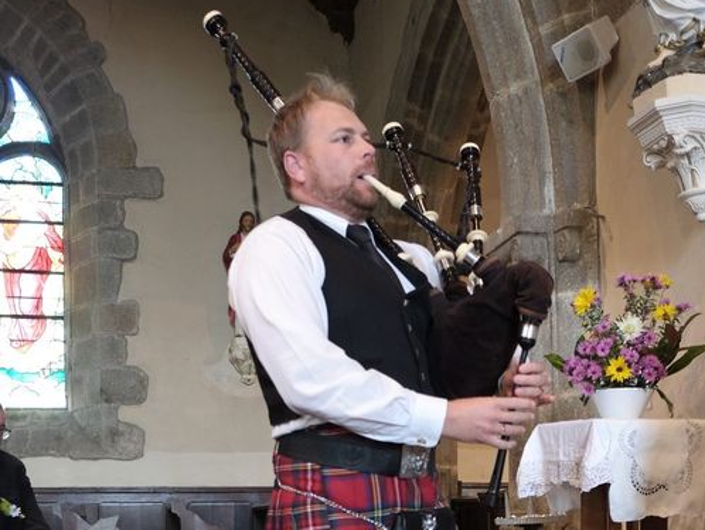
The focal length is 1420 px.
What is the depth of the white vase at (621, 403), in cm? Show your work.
Endpoints: (592, 396), (651, 396)
Actual size ≈ 15.0 cm
Size in the image = 651 - 592 = 59 px
Depth = focal length * actual size / size in the image = 1420 * 15.0 / 59 = 361.0 cm
